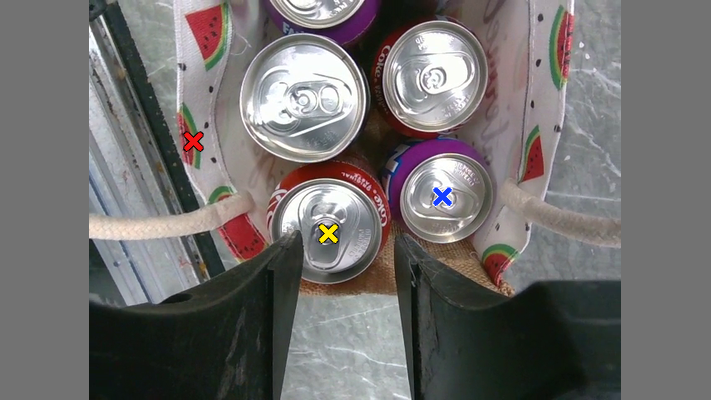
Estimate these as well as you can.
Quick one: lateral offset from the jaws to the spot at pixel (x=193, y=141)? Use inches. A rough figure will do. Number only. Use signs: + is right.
-3

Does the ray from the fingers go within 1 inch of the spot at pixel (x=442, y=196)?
no

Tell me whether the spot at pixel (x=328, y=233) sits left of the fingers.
yes

